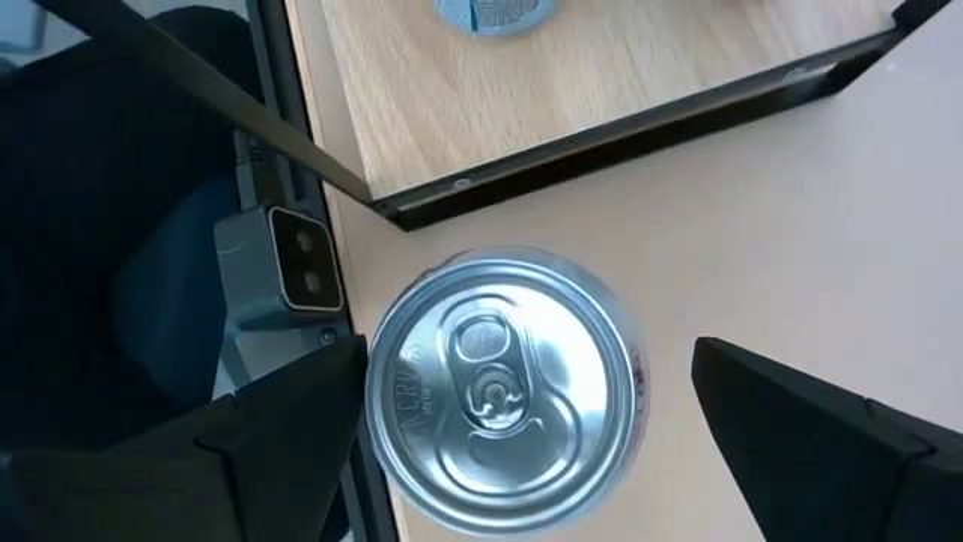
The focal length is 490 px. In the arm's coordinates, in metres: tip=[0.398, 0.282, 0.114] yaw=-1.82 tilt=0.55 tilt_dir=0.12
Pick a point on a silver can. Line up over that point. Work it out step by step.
Silver can: pixel (504, 395)
Going straight down, the gripper lands at: (532, 359)
Offset right in the picture ~ -0.005 m
Offset up in the picture ~ -0.006 m
Picture right, in the arm's axes = (cos(yaw), sin(yaw)) = (cos(-1.82), sin(-1.82)) = (-0.247, -0.969)
Picture up, in the arm's axes = (-sin(yaw), cos(yaw)) = (0.969, -0.247)
Move = offset right * picture right + offset up * picture up = -0.005 * (-0.247, -0.969) + (-0.006) * (0.969, -0.247) = (-0.005, 0.006) m
Target = tip + move = (0.398, 0.282) + (-0.005, 0.006) = (0.393, 0.288) m
Length of the move = sqrt((-0.005)**2 + 0.006**2) = 0.008 m
Lined up already (within 0.02 m)? 0.008 < 0.02, so yes
